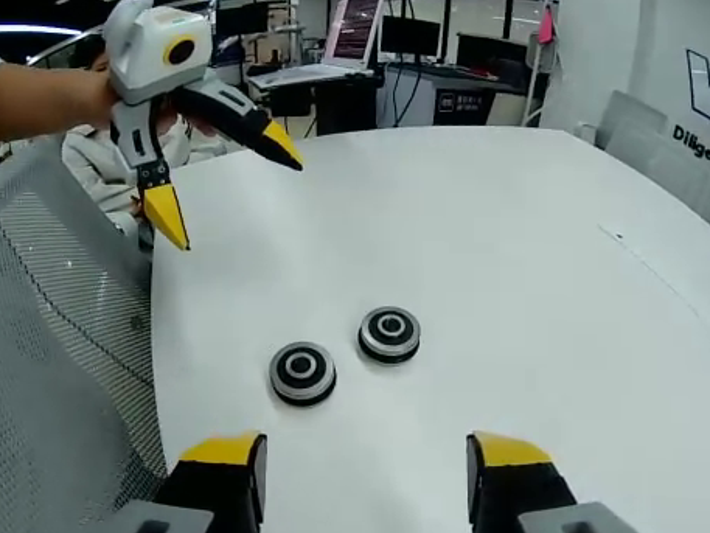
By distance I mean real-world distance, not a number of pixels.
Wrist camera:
distance from point (x=292, y=171) to point (x=305, y=269) ... 0.231 meters
point (x=507, y=271) depth estimate ... 0.303 meters
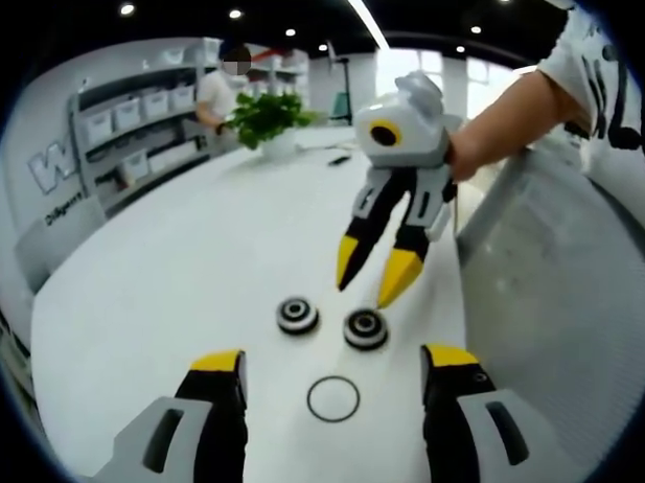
distance from point (x=433, y=169) to point (x=275, y=382) ... 0.232 meters
point (x=275, y=273) depth estimate ... 0.288 meters
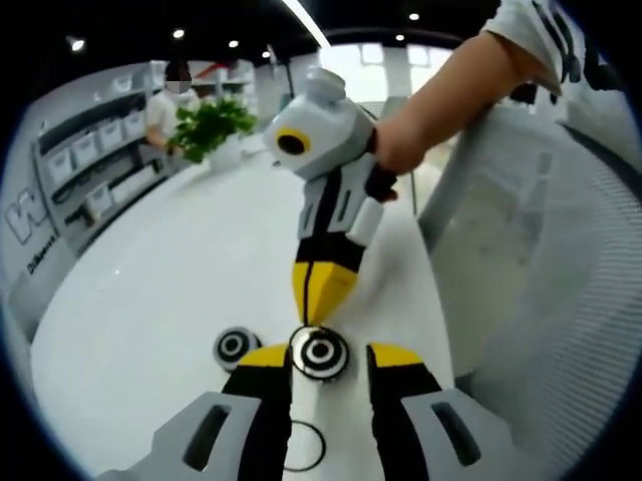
distance from point (x=349, y=147) to point (x=357, y=67) ... 5.213 meters
point (x=183, y=176) depth estimate ... 0.894 meters
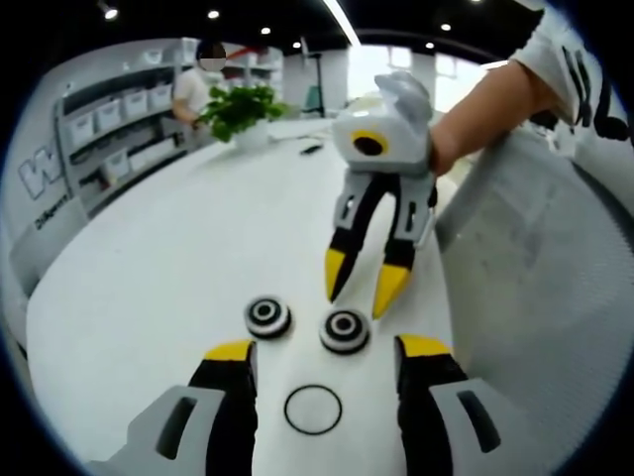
distance from point (x=351, y=415) to point (x=297, y=146) ... 0.821 meters
point (x=297, y=146) depth estimate ... 0.754 meters
